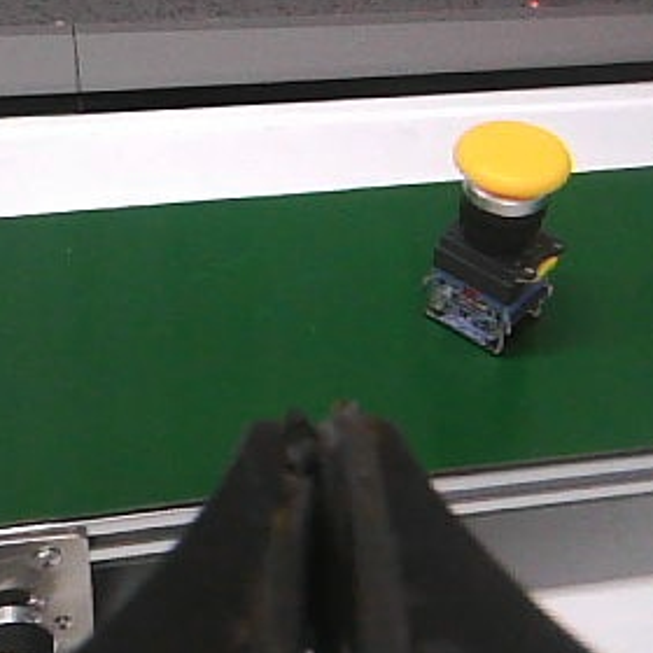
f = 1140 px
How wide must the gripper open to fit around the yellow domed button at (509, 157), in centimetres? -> 3.6 cm
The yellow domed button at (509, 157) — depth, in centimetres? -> 36.5 cm
